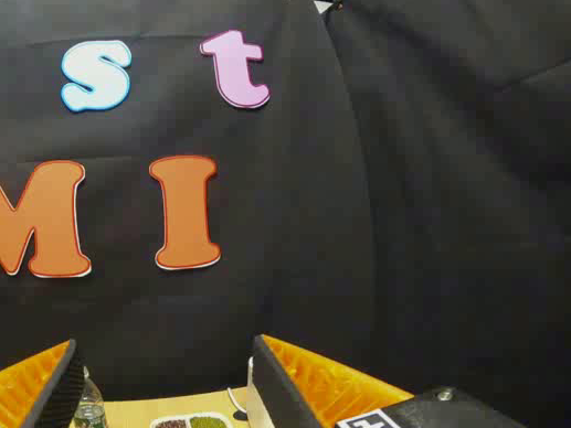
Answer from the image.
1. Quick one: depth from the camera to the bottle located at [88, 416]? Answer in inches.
17 inches
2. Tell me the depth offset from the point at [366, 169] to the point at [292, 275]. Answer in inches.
-8 inches
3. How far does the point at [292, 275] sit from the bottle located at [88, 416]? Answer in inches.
25 inches
